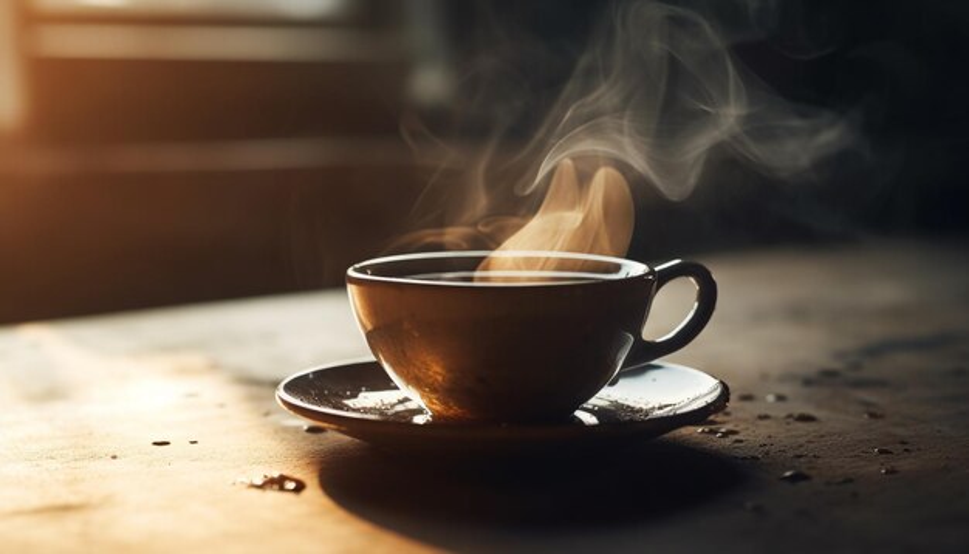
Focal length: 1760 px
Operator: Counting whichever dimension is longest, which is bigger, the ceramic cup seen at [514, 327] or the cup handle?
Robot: The ceramic cup.
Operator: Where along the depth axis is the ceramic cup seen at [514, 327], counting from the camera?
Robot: 53.3 cm.
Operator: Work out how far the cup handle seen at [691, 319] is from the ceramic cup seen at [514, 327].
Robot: 8.1 cm.
